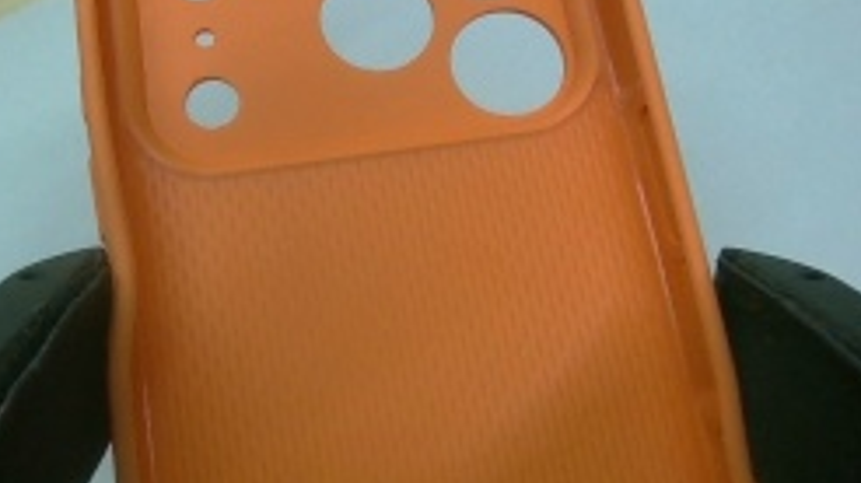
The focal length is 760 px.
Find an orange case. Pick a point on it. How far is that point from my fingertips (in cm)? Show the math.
Where the fingertips would meet: pixel (402, 295), depth ≈ 11.4 cm
Orange case: pixel (435, 481), depth ≈ 8.7 cm
Ahead = object depth − fingertip depth = 8.7 − 11.4 = -2.7 cm
Right of the fingertips ≈ 0.2 cm
Down from the fingertips ≈ 1.9 cm
Straight-line distance = √(ahead² + right² + down²) = √((-2.7)² + 0.2² + 1.9²) = 3.3 cm
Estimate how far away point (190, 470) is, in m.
0.086
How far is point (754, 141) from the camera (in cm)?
18.8
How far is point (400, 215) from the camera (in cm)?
9.4
